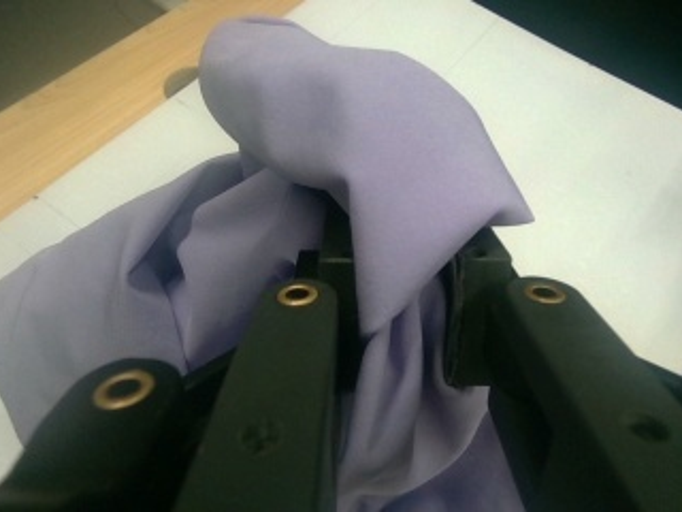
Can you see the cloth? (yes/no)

Yes.

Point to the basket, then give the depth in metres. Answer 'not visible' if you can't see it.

not visible

